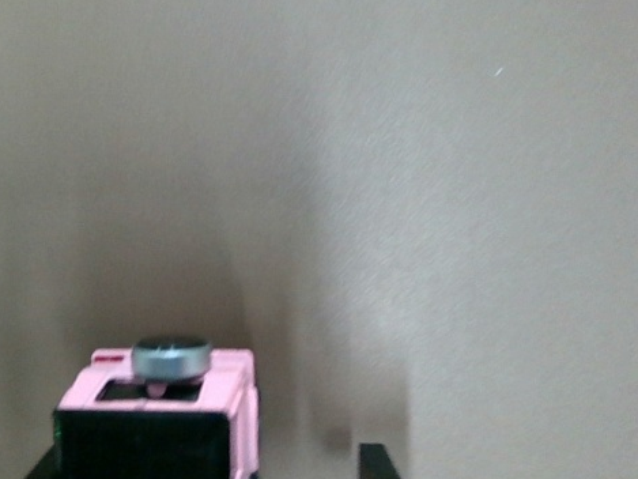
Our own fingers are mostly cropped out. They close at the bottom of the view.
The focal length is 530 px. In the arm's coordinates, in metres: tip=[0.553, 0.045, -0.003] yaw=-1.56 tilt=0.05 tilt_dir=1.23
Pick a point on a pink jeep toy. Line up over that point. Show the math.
Pink jeep toy: at (158, 457)
Where the gripper would land: (218, 458)
Offset right in the picture: about -0.008 m
Offset up in the picture: about 0.022 m
Picture right, in the arm's axes = (cos(yaw), sin(yaw)) = (cos(-1.56), sin(-1.56)) = (0.011, -1.000)
Picture up, in the arm's axes = (-sin(yaw), cos(yaw)) = (1.000, 0.011)
Move = offset right * picture right + offset up * picture up = -0.008 * (0.011, -1.000) + 0.022 * (1.000, 0.011) = (0.022, 0.008) m
New position = tip + move = (0.553, 0.045) + (0.022, 0.008) = (0.575, 0.053) m
Length of the move = sqrt(0.022^2 + 0.008^2) = 0.023 m
Lined up before the move (within 0.02 m)? 0.023 >= 0.02, so no
